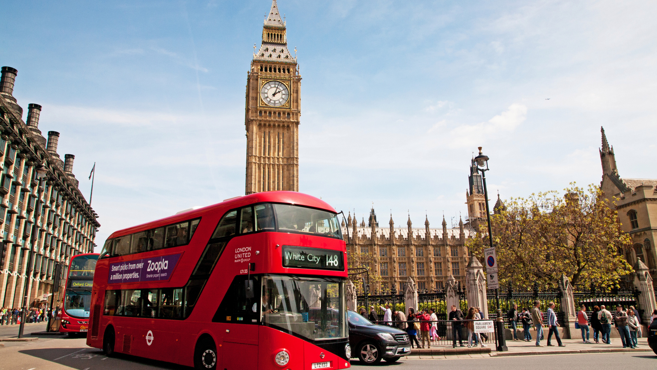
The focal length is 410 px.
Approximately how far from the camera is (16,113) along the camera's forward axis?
3550 cm

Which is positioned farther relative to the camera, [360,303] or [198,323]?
[360,303]

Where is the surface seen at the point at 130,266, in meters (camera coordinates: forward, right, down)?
(12.30, -5.96, 2.46)

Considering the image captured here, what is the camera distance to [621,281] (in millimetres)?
39125

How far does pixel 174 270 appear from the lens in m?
10.5

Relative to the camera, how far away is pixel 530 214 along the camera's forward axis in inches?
1156

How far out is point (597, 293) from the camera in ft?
69.1

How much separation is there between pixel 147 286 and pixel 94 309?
13.6 feet

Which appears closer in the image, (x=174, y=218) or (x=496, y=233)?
(x=174, y=218)

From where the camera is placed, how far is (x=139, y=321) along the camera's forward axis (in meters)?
11.5

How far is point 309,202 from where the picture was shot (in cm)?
951

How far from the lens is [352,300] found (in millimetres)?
20781

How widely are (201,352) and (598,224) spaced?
26835 mm

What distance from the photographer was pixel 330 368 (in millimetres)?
8312

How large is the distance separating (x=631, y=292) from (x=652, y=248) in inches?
859

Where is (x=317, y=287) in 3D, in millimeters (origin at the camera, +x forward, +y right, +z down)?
(8586, -234, 2164)

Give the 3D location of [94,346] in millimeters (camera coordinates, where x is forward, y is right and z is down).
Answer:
(13461, -7716, 5312)

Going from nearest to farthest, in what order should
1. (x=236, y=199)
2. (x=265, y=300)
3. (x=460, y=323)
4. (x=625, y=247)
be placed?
(x=265, y=300)
(x=236, y=199)
(x=460, y=323)
(x=625, y=247)

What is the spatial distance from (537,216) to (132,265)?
83.3 ft

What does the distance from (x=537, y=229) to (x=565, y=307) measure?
35.6 feet

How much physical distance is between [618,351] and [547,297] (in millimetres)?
6518

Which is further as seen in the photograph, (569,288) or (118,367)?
(569,288)

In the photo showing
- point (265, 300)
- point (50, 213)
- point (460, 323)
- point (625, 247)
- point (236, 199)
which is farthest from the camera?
point (50, 213)
